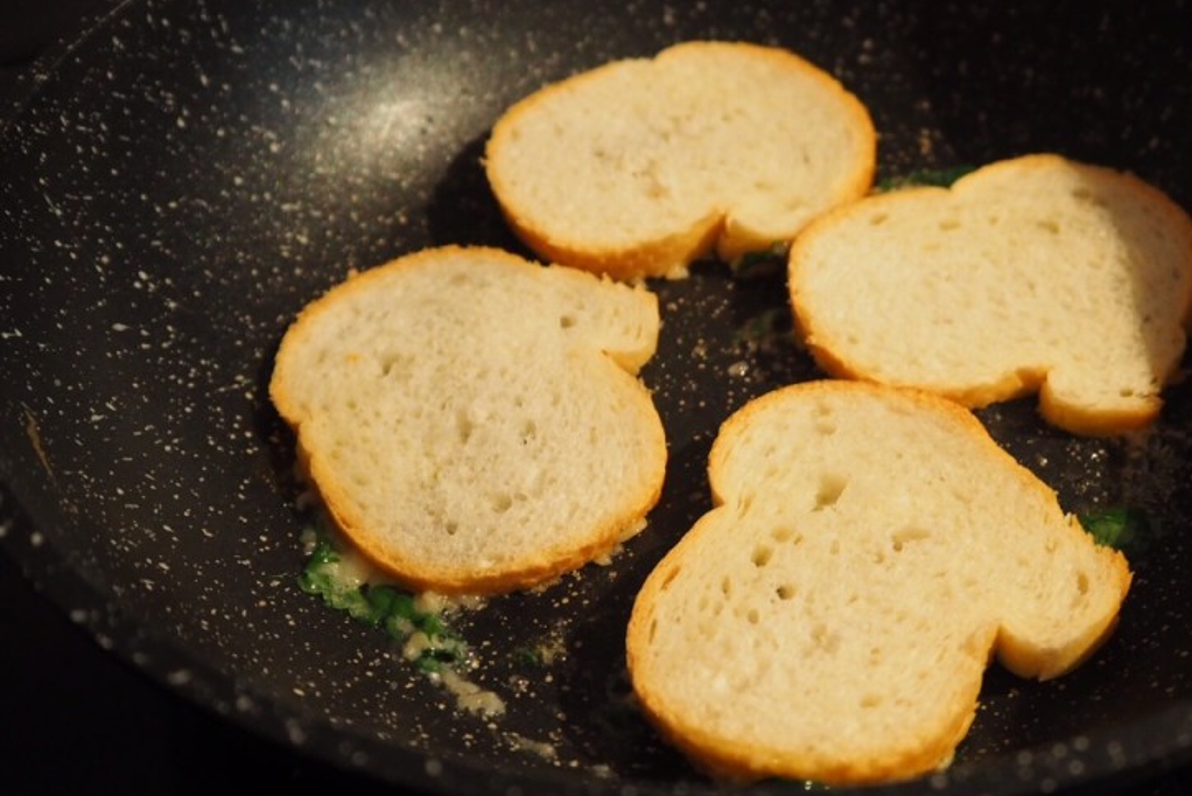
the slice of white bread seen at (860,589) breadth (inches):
3.1
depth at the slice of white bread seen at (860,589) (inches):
12.7
